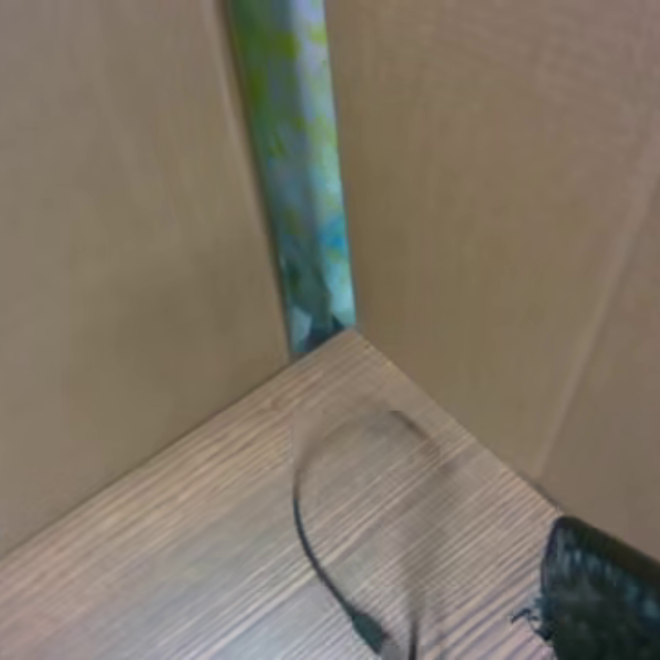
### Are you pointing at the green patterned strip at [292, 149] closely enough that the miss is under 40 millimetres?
yes

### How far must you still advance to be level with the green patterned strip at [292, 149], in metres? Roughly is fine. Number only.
0.36

